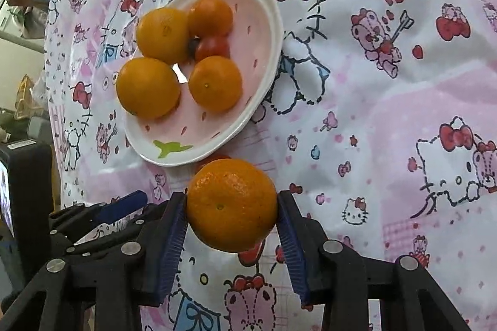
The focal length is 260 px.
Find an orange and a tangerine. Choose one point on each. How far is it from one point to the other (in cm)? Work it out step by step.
Orange: at (231, 203), depth ~ 10.4 cm
Tangerine: at (148, 90), depth ~ 22.9 cm
Difference in the image plane ~ 10.1 cm
Depth difference = 22.9 - 10.4 = 12.5 cm
Straight-line distance = sqrt(difference in the image plane**2 + depth difference**2) = sqrt(10.1**2 + 12.5**2) = 16.1 cm
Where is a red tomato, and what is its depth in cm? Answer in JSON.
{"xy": [210, 46], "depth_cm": 22.3}
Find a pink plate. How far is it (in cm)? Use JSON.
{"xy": [186, 136], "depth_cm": 24.2}
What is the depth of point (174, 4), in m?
0.274
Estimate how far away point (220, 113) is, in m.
0.226
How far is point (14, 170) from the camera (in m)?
0.105
